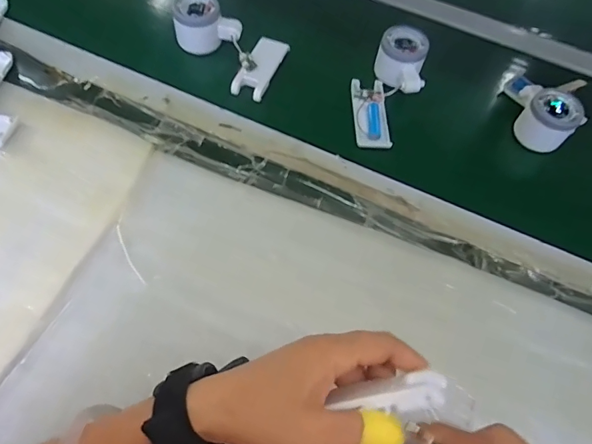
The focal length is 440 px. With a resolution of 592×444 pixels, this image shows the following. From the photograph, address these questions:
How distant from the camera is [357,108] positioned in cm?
54.3

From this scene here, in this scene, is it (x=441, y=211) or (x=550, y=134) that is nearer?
(x=441, y=211)

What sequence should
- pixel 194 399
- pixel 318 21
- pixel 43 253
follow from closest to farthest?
pixel 194 399
pixel 43 253
pixel 318 21

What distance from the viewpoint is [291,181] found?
1.596 ft

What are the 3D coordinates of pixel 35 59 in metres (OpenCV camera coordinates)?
(-0.321, -0.201, 0.542)

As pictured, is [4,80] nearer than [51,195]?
No

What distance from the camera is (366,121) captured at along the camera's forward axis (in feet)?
1.760

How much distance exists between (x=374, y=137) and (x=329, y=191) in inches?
3.82

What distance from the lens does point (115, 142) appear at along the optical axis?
48.5 centimetres

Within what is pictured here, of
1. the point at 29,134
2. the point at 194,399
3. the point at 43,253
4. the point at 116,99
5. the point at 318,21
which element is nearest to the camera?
the point at 194,399

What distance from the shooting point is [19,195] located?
0.442 m

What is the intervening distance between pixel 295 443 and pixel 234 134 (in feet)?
1.185

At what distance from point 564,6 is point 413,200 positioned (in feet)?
3.488

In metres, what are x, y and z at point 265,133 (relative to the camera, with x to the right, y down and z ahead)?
(-0.036, -0.105, 0.521)

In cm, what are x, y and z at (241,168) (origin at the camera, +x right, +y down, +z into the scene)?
(-6.1, -6.0, 49.3)

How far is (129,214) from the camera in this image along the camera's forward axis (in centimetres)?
44.6

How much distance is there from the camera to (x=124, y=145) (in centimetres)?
48.2

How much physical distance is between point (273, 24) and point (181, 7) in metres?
0.241

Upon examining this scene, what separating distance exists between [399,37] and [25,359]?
529mm

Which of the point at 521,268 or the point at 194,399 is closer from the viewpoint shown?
the point at 194,399

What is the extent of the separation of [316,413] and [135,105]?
423mm

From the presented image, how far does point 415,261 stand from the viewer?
0.443 meters

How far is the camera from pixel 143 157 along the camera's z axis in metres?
0.476
